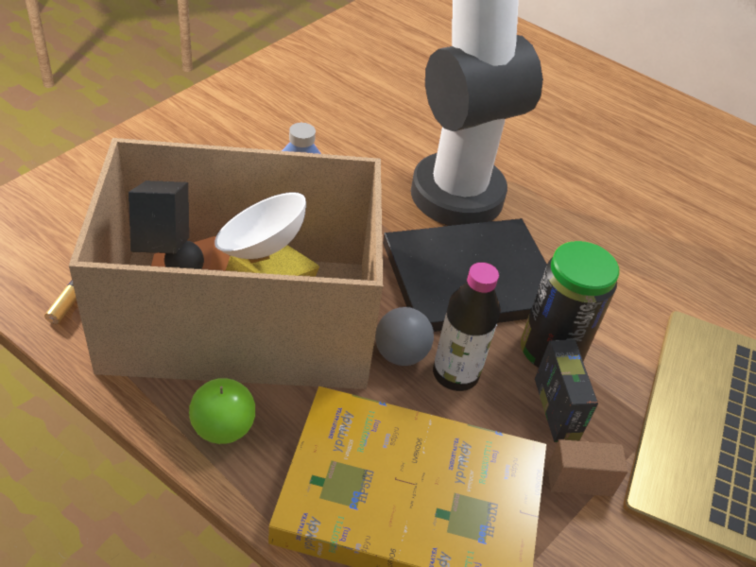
the box at (587, 468) to the point at (196, 394) dist: 40.2 cm
the ball at (404, 336) depth estimate: 92.4 cm
extra depth of the point at (483, 161) over the box at (587, 468): 25.6 cm
distance camera to the bottle at (468, 330): 87.8 cm
d(the ball at (404, 336), the bottle at (468, 330)): 8.0 cm
